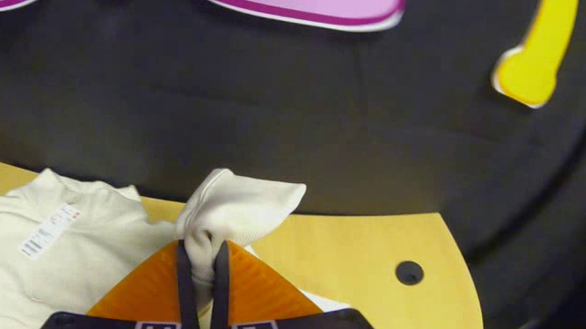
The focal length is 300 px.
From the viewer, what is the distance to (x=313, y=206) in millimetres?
455

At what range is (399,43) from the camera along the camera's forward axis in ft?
0.762

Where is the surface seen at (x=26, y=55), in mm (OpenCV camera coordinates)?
(-242, -110, 170)

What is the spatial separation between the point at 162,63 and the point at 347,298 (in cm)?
37.1

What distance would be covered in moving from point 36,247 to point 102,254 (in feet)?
0.286

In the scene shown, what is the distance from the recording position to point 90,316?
0.062m

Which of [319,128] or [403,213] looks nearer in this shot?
[319,128]

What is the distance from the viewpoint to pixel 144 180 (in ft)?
1.207

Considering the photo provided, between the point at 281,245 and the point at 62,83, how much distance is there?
1.143 feet

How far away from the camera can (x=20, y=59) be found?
0.562 ft

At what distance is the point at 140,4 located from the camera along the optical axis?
0.527 feet

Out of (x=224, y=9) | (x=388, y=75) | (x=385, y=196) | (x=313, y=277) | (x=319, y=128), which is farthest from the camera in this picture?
(x=385, y=196)

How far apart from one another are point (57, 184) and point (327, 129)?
1.252 feet

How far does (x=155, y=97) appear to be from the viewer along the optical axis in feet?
0.794

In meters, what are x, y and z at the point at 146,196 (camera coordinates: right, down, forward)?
(-0.216, 0.062, 0.403)

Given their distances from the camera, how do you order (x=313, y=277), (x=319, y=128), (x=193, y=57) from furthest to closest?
1. (x=313, y=277)
2. (x=319, y=128)
3. (x=193, y=57)

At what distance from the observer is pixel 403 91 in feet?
0.919

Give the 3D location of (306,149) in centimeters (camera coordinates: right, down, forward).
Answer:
(1.5, -1.9, 33.4)

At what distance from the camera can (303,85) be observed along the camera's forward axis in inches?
10.06

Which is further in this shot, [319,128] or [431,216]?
[431,216]

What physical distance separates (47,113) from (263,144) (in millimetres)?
253

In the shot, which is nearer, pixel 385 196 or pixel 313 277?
pixel 313 277

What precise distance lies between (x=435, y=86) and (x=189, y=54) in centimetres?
25.3
